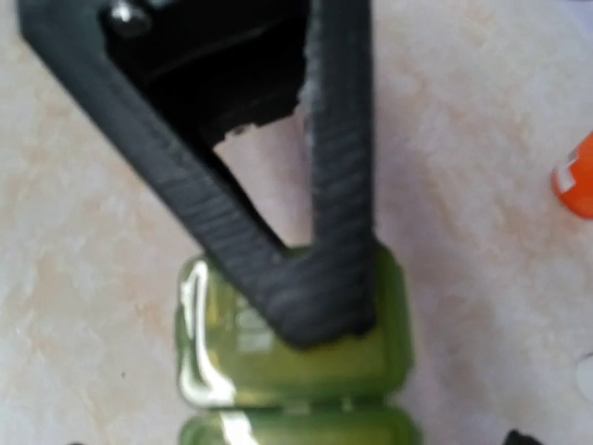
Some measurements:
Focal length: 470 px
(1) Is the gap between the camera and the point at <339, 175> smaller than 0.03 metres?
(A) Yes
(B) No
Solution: B
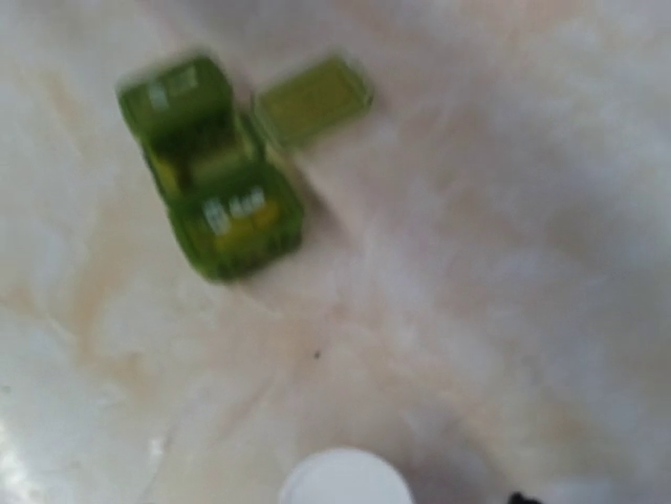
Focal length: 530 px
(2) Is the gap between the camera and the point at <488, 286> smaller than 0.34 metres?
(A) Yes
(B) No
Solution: A
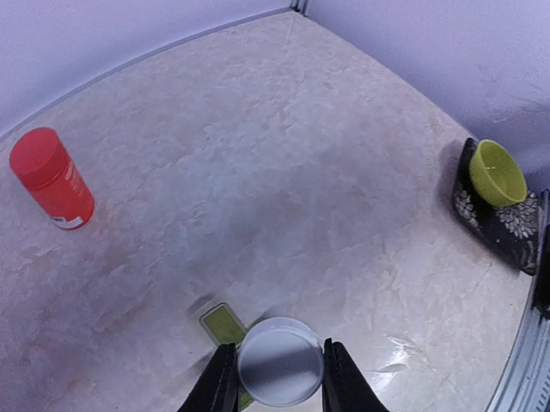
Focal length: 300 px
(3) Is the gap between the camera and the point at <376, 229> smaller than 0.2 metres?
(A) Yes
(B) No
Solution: B
